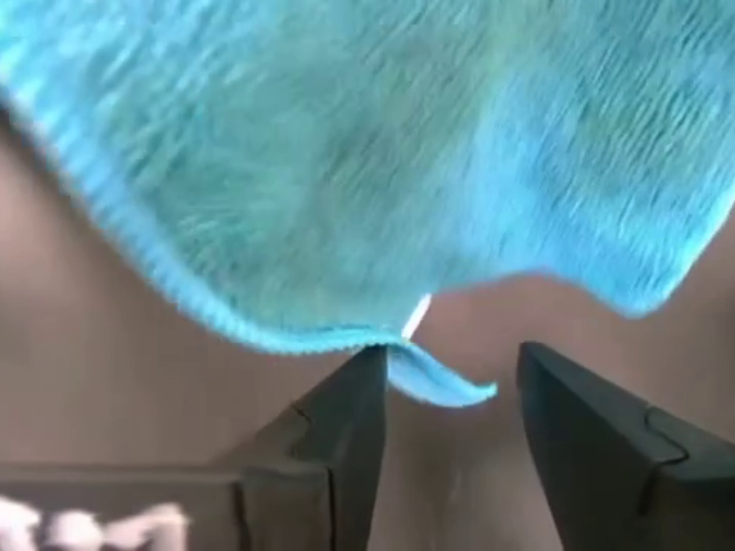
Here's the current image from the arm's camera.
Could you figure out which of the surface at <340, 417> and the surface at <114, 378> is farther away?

The surface at <114, 378>.

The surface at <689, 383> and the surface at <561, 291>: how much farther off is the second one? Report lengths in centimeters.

3.7 centimetres.

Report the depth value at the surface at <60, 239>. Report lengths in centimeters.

33.6 centimetres.

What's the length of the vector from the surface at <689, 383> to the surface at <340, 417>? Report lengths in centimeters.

21.0 centimetres.

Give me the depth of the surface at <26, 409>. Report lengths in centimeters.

26.8 centimetres.

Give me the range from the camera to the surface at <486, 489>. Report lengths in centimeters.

20.6 centimetres.

